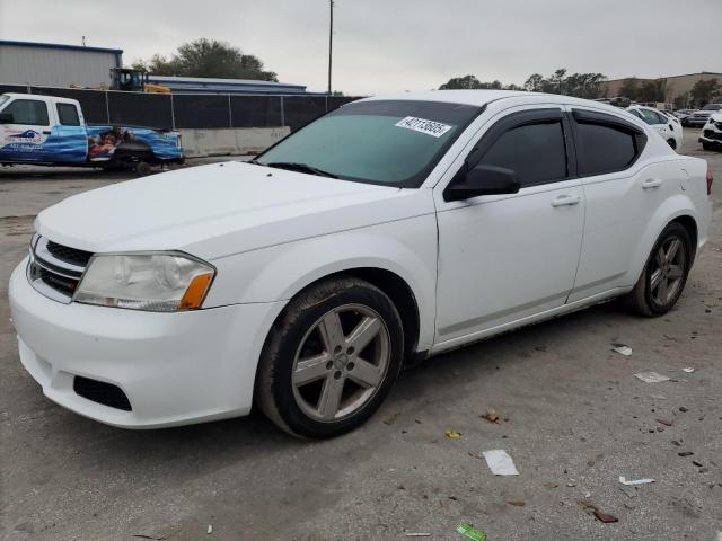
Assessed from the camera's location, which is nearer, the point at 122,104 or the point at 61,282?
the point at 61,282

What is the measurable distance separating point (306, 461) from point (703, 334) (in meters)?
3.27

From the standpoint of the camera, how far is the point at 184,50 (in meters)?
69.2

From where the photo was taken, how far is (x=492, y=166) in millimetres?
3352

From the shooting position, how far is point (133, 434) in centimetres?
301

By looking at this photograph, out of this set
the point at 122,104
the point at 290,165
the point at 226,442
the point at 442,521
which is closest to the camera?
the point at 442,521

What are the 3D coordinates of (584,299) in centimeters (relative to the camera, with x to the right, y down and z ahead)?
(150, 19, 416)

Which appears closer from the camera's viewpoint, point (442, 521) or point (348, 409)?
point (442, 521)

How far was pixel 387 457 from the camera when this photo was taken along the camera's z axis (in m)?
2.87

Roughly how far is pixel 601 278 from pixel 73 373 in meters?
3.25

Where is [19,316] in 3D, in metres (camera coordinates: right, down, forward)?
(-1.55, 0.21, 2.83)

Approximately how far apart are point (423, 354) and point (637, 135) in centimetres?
248

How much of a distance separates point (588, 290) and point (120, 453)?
299 centimetres

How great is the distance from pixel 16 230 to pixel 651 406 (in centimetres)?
761

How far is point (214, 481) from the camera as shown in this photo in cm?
267

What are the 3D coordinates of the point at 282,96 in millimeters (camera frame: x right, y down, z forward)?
(-3114, -6922, 24734)

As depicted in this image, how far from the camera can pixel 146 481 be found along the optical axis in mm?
2656

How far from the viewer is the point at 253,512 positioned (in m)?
2.47

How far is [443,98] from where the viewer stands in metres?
3.84

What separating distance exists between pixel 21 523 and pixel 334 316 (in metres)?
1.47

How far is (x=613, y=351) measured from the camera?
4.20m

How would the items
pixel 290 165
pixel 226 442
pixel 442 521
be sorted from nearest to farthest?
1. pixel 442 521
2. pixel 226 442
3. pixel 290 165
